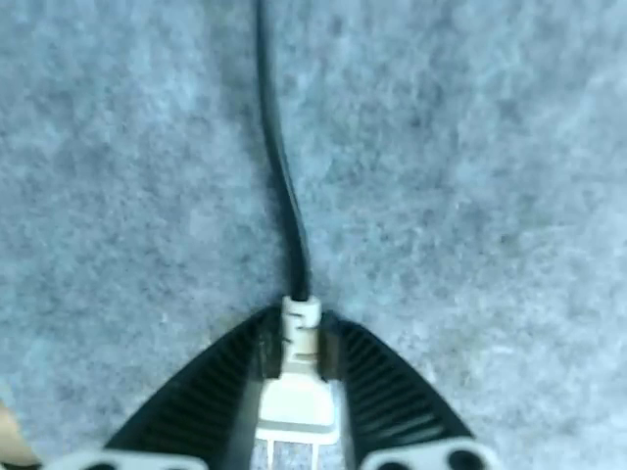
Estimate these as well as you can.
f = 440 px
1. What depth does the camera see the point at x=247, y=269 at? Reply in plain English.
The camera is 10.4 centimetres from the point at x=247, y=269.
2. Give me the range from the camera to the point at x=78, y=137. Reply in plain English.
The camera is 8.9 centimetres from the point at x=78, y=137.
3. The point at x=149, y=303 to the point at x=247, y=269, how far? Reply in plain English.
Best guess: 2.6 centimetres.
